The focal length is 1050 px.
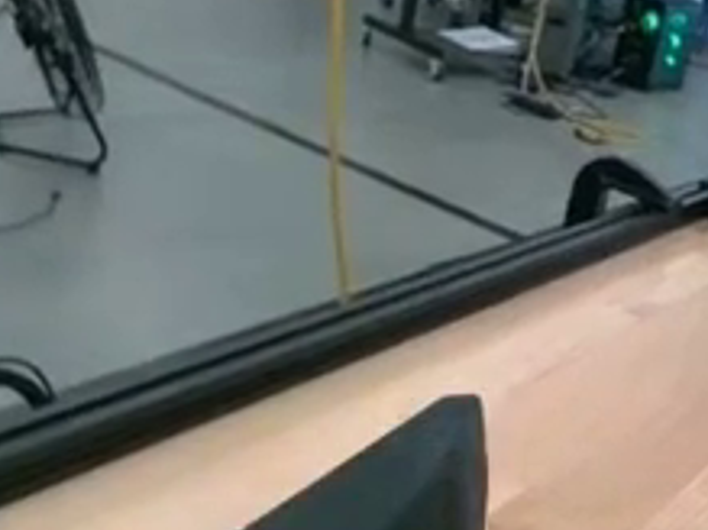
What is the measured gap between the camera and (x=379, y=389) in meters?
0.465

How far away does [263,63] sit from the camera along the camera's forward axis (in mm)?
4193

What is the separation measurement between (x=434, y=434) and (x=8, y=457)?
30.3 centimetres

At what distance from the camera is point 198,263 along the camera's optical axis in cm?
254.5

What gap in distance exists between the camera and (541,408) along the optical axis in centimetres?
46.6

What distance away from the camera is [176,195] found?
2.928m

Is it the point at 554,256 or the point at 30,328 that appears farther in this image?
the point at 30,328

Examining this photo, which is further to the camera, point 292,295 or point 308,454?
point 292,295

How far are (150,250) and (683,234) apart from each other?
6.550 ft

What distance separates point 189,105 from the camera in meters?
3.644

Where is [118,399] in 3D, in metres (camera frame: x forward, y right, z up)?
(0.408, -0.081, -0.048)

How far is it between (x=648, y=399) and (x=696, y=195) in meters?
0.308

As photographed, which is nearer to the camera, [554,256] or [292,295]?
[554,256]

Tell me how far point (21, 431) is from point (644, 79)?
4.814 m

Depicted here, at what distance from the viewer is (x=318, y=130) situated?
11.650 ft

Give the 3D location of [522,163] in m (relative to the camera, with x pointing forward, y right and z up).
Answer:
(3.621, 0.581, 0.354)

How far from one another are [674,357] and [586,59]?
451.3cm

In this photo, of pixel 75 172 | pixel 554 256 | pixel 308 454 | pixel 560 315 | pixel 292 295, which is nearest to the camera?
pixel 308 454

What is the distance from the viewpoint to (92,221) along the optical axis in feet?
8.847

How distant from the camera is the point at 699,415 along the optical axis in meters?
0.476

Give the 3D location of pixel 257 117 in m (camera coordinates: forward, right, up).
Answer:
(3.577, -0.294, 0.479)

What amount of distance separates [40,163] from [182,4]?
206.3 cm

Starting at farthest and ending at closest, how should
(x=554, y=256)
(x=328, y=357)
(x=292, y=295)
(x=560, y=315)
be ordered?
(x=292, y=295) > (x=554, y=256) > (x=560, y=315) > (x=328, y=357)
